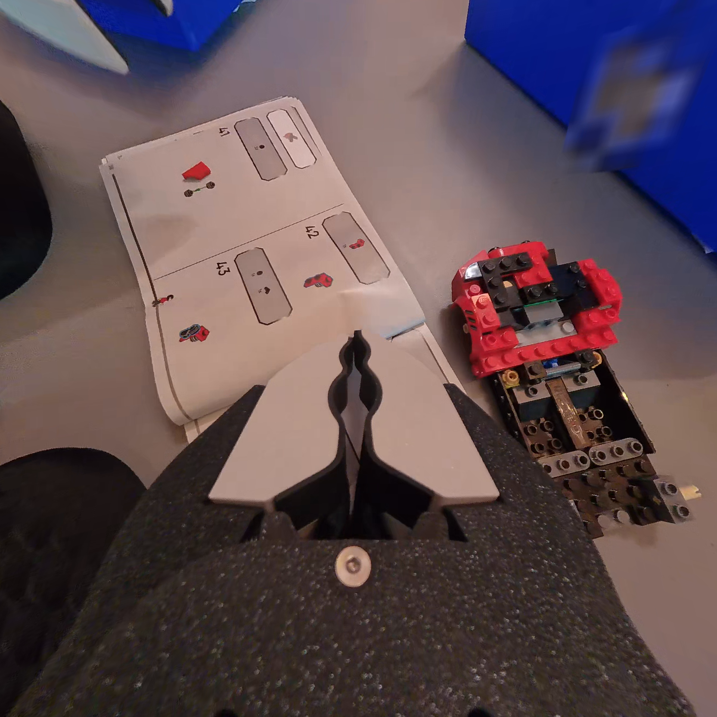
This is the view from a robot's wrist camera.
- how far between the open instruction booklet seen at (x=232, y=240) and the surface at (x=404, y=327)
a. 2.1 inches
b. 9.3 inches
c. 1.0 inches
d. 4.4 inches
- d. 4.4 inches
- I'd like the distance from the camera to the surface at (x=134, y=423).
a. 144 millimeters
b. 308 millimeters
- a. 144 millimeters
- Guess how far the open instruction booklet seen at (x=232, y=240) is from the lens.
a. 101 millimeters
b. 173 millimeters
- b. 173 millimeters
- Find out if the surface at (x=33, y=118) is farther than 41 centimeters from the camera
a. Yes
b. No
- b. No
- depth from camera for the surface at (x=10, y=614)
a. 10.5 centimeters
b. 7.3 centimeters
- a. 10.5 centimeters
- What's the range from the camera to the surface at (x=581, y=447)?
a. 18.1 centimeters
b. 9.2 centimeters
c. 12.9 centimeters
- c. 12.9 centimeters
